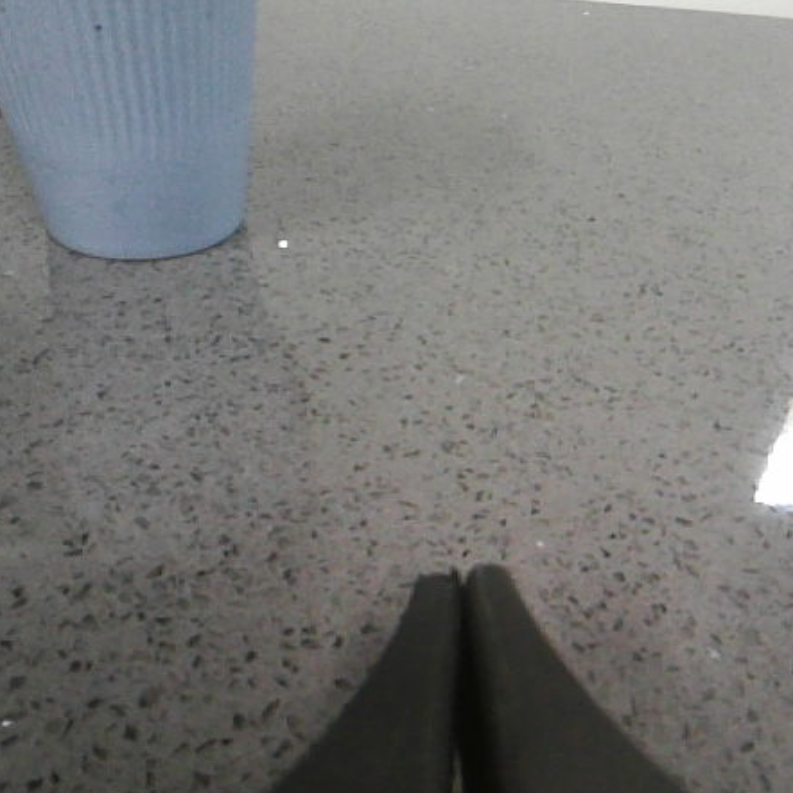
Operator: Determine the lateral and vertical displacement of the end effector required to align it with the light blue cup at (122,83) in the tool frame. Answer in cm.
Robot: 8.1 cm left and 6.7 cm up.
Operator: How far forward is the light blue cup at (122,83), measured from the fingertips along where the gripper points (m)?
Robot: Approx. 0.126 m.
